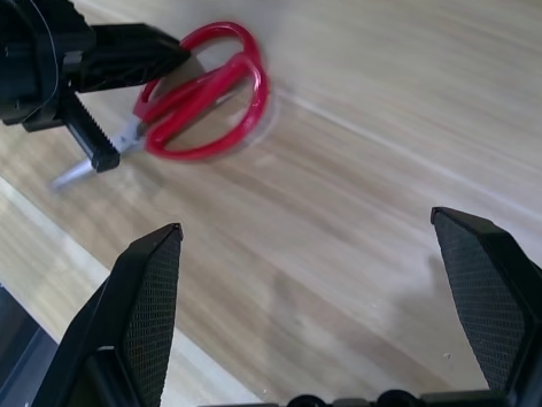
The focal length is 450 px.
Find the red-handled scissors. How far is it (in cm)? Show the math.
Location: (165, 116)
Edges: (158, 156), (254, 41)
Apparent size = sqrt((254 - 158)**2 + (156 - 41)**2) = 150 px
True size ~ 9.2 cm
Distance from the camera = focal length * true size / apparent size = 450 * 9.2 / 150 = 27.6 cm
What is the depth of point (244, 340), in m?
0.237
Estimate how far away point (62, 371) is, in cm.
7.5
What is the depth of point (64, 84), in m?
0.248
